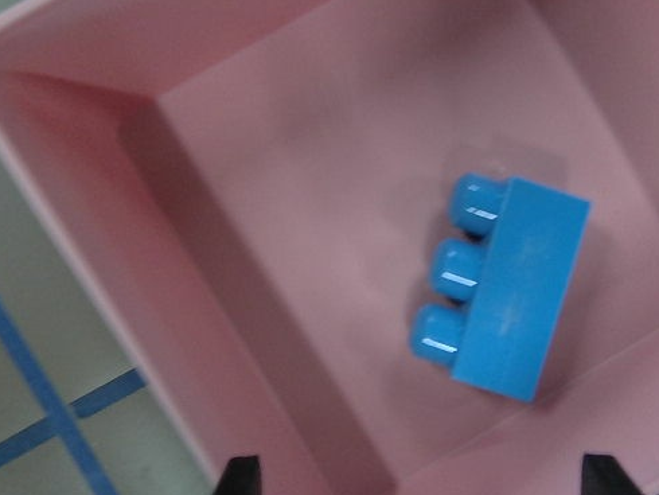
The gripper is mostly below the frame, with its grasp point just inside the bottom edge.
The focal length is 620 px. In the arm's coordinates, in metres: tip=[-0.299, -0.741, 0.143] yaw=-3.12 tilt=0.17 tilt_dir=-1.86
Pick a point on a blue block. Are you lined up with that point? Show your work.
Blue block: at (506, 279)
Where the gripper would land: (390, 379)
Offset right in the picture ≈ 0.050 m
Offset up in the picture ≈ 0.048 m
Picture right, in the arm's axes = (cos(yaw), sin(yaw)) = (cos(-3.12), sin(-3.12)) = (-1.000, -0.022)
Picture up, in the arm's axes = (-sin(yaw), cos(yaw)) = (0.022, -1.000)
Move = offset right · picture right + offset up · picture up = 0.050 · (-1.000, -0.022) + 0.048 · (0.022, -1.000) = (-0.049, -0.049) m
Goal = tip + move = (-0.299, -0.741) + (-0.049, -0.049) = (-0.348, -0.790) m
Length of the move = √((-0.049)² + (-0.049)²) = 0.069 m
Lined up (within 0.02 m)? 0.069 ≥ 0.02, so no
